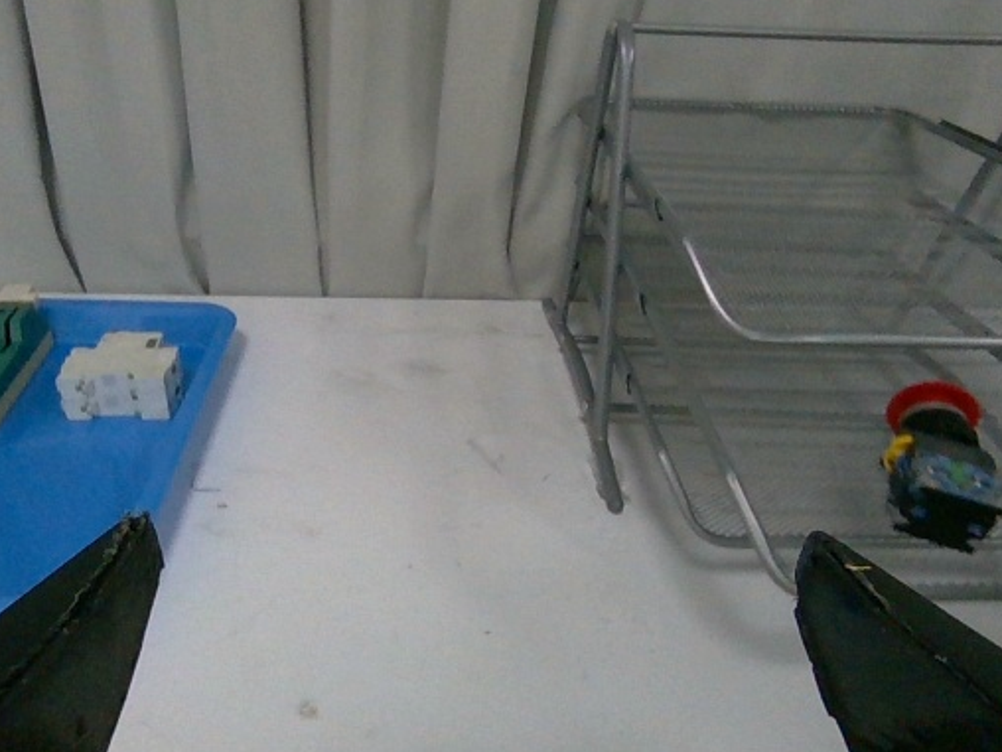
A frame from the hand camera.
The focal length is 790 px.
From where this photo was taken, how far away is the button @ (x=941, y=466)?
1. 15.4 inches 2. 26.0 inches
1. 15.4 inches
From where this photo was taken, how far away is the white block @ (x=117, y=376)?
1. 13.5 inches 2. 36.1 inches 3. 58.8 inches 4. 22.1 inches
4. 22.1 inches
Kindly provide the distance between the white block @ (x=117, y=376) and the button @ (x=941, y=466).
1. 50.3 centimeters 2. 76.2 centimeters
1. 50.3 centimeters
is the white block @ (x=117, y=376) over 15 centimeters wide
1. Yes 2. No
2. No
